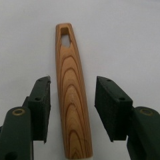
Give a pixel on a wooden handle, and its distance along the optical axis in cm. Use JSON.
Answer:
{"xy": [72, 110], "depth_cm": 11.4}

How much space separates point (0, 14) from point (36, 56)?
6.6 centimetres

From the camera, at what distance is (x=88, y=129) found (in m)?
0.11

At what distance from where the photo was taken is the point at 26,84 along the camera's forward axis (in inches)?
5.22

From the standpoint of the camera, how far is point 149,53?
0.15 m

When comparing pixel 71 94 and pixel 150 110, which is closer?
pixel 150 110

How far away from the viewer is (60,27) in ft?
0.46

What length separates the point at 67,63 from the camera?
126 millimetres

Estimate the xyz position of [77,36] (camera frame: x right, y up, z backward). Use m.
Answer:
(-0.004, 0.045, -0.149)

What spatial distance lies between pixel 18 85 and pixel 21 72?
0.040ft

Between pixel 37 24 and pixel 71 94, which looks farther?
pixel 37 24

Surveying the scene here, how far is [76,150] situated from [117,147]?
1.59 inches

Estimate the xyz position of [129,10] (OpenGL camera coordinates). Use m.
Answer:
(0.051, 0.074, -0.162)

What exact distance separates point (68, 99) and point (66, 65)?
0.03 m

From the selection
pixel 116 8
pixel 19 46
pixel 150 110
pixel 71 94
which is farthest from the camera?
pixel 116 8

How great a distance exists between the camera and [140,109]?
0.08 metres

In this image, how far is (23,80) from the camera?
13.3 centimetres

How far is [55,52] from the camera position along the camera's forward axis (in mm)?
143
